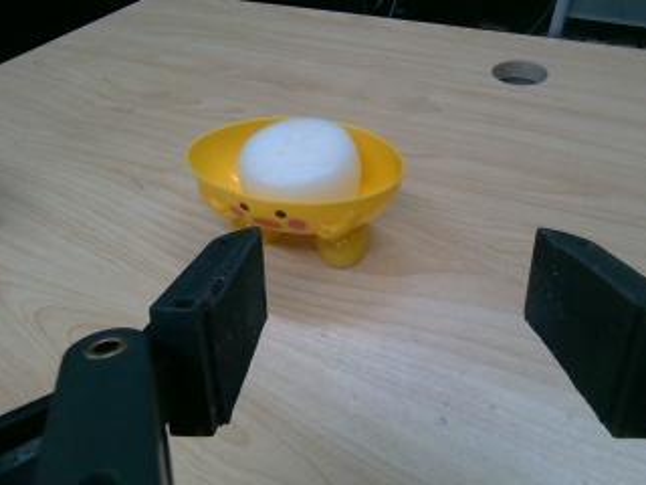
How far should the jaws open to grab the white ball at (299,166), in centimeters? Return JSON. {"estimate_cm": 6.2}
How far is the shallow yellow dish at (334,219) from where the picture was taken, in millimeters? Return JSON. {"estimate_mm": 220}
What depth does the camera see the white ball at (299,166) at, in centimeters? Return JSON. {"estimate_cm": 22.1}
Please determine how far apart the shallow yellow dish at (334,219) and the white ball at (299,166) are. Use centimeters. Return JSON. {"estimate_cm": 3.2}
